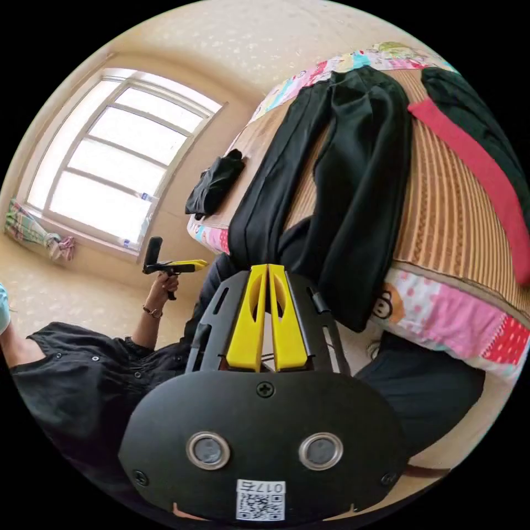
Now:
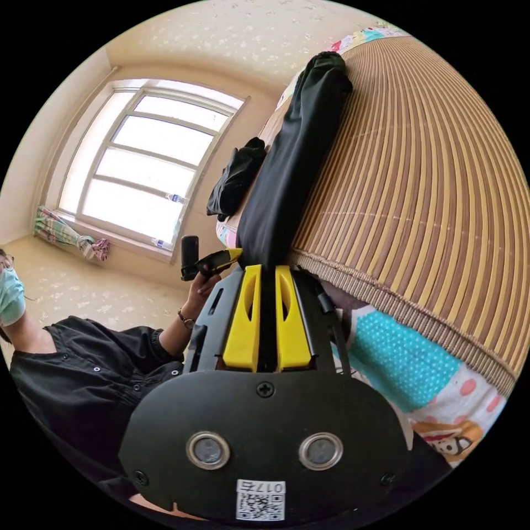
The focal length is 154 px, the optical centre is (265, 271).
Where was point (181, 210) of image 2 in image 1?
[149, 209]
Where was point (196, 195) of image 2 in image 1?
[166, 195]
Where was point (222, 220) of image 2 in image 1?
[198, 219]
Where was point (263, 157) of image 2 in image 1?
[241, 167]
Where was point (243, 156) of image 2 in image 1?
[225, 165]
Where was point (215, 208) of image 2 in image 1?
[195, 208]
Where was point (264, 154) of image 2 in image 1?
[242, 165]
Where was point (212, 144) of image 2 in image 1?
[186, 145]
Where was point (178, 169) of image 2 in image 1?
[149, 167]
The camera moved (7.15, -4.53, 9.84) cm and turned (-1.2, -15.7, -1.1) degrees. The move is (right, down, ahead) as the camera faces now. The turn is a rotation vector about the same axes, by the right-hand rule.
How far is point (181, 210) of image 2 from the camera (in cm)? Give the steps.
Match in image 1: (149, 209)
Lens distortion: too large to triangulate
Depth by eye ≈ 125.7 cm
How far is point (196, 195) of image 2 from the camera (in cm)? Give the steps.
Match in image 1: (166, 195)
Lens distortion: too large to triangulate
Depth by eye ≈ 118.9 cm
